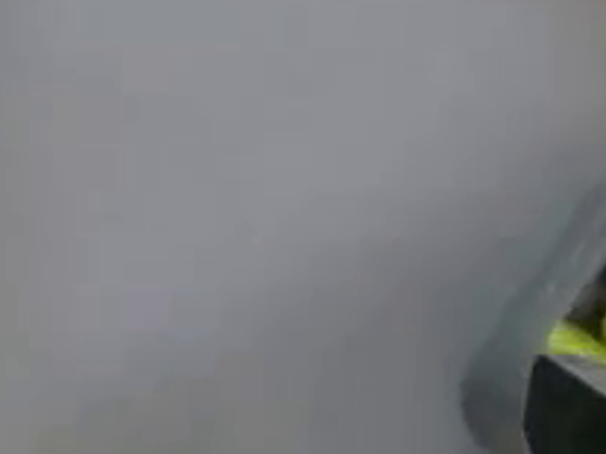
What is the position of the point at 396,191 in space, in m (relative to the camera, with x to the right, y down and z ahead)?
(0.034, -0.013, 0.380)

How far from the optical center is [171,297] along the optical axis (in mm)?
353

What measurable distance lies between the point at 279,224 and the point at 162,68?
7.6 centimetres

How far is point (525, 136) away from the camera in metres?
0.40

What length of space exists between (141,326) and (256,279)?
47 mm

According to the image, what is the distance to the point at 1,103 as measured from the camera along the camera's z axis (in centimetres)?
35.5

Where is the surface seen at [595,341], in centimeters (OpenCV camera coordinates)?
(9.4, 3.8, 33.3)

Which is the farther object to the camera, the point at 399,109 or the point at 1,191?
the point at 399,109

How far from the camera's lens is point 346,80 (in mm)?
385

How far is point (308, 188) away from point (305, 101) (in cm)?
3.5

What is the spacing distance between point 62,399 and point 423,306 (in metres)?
0.14

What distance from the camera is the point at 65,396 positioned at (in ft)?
1.11

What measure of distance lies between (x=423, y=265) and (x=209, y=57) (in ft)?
0.38

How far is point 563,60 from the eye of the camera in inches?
15.95

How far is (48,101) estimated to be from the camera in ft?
1.18

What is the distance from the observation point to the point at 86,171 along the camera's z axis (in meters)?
0.36

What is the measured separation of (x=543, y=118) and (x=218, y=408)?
17.2cm

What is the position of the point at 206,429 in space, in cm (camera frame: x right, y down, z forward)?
(-3.6, 7.4, 34.6)

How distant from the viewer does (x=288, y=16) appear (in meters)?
0.39
